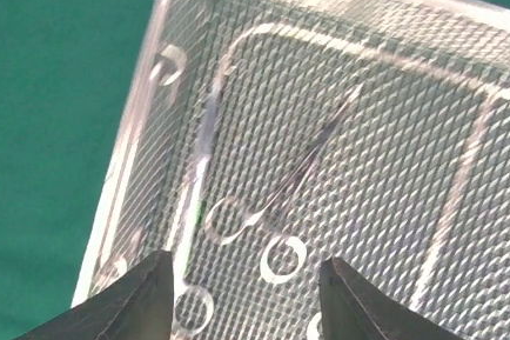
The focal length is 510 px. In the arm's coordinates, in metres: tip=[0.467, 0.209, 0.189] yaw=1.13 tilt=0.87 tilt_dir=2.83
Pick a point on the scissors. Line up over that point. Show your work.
Scissors: pixel (248, 217)
Going straight down, the gripper lands at: (288, 231)
Offset right in the image ≈ -0.025 m
Offset up in the image ≈ 0.009 m
Image right, in the arm's axes = (cos(yaw), sin(yaw)) = (cos(1.13), sin(1.13)) = (0.427, 0.904)
Image up, in the arm's axes = (-sin(yaw), cos(yaw)) = (-0.904, 0.427)
Move = offset right × image right + offset up × image up = -0.025 × (0.427, 0.904) + 0.009 × (-0.904, 0.427) = (-0.019, -0.019) m
Target = tip + move = (0.467, 0.209) + (-0.019, -0.019) = (0.448, 0.190) m
Distance to move = √((-0.019)² + (-0.019)²) = 0.027 m
Already lined up (within 0.02 m)? 0.027 ≥ 0.02, so no
